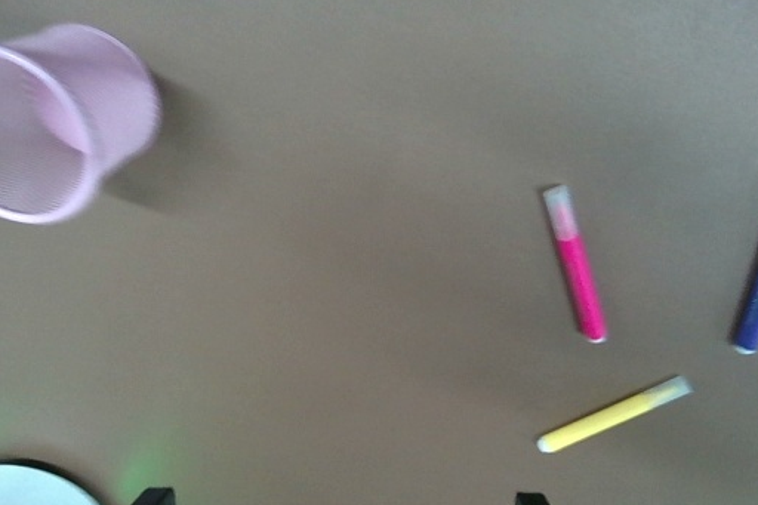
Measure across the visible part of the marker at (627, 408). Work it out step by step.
Real size ≈ 13.3 cm
Endpoints: (540, 447), (687, 382)
Apparent size = sqrt((687 - 540)^2 + (447 - 382)^2) = 161 px
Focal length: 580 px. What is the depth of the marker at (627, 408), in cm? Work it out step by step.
Depth = focal length * real size / apparent size = 580 * 13.3 / 161 = 47.9 cm
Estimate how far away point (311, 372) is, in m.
0.479
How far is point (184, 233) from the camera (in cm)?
41.3
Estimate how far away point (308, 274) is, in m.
0.428
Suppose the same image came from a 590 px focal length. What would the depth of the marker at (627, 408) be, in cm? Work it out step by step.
Depth = focal length * real size / apparent size = 590 * 13.3 / 161 = 48.7 cm
